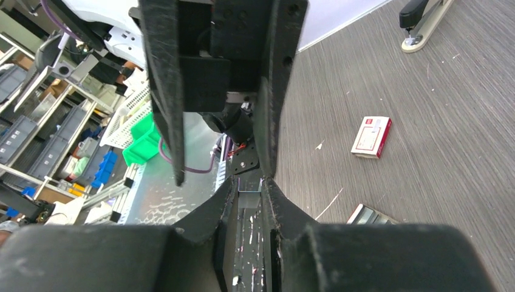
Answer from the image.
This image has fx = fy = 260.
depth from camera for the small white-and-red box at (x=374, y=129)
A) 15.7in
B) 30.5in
A) 15.7in
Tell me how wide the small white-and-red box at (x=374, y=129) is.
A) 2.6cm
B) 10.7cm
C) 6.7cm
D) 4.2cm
D) 4.2cm
